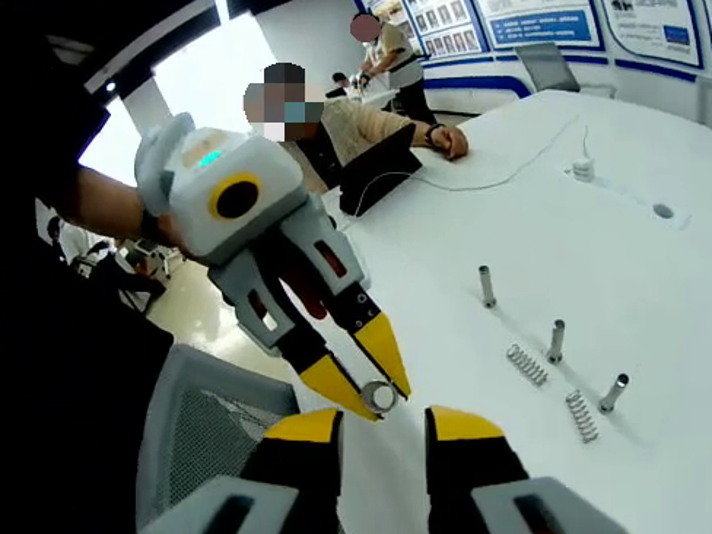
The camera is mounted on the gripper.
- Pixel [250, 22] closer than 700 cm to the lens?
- Yep.
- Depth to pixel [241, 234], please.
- 15.6 cm.
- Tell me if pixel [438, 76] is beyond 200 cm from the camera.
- Yep.
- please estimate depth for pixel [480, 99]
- 268.6 cm.
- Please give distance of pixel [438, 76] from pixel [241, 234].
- 379.6 cm.
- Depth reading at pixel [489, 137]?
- 69.5 cm.
